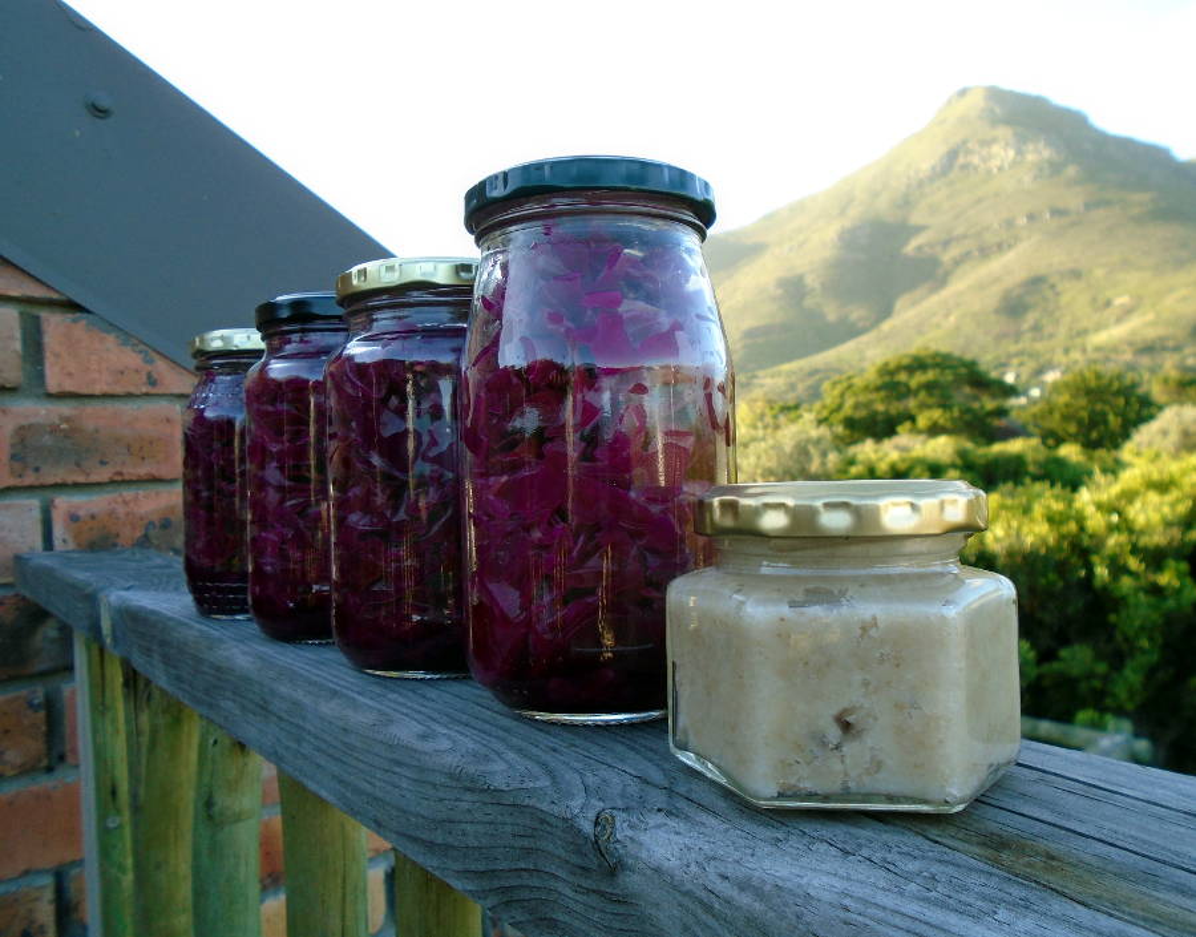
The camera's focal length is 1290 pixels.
> Can you tell how far the small hexagonal glass jar at (845,649) is from the camera?
(1) 274 millimetres
(2) 576 millimetres
1
> How broad is the glass jar at (589,428)?
(1) 34 millimetres
(2) 69 millimetres
2
> how far away is the black screw-top lid at (590,180) from the small hexagonal glass jar at (845,649)
(1) 138 millimetres
(2) 87 millimetres
1
